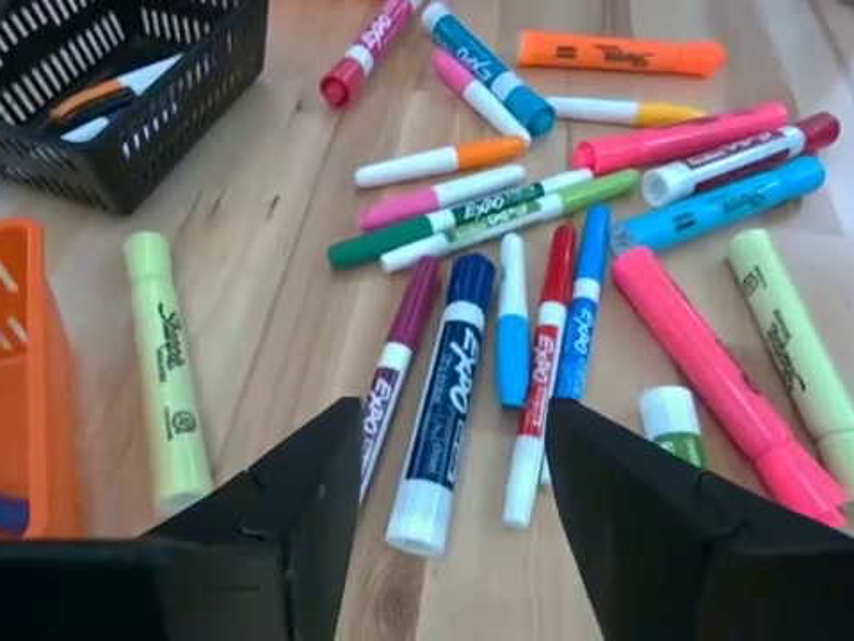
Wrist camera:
- Q: fingertip offset to the black basket at pixel (64, 43) in gripper frame? Report lengths in centimeters.
- 19 cm to the left, 9 cm up and 24 cm forward to reach the black basket at pixel (64, 43).
- how much further forward from the fingertips to the purple marker at pixel (404, 339)
Report lengths in centimeters.
- Roughly 11 cm ahead of the tips.
- State the distance between the gripper fingertips and the blue marker at pixel (424, 499). Report lengths in centimeters.
- Estimated at 8 cm.
- camera view, up or down, to get the fingers pointed at the light-blue marker at pixel (700, 214)
- Camera frame says up.
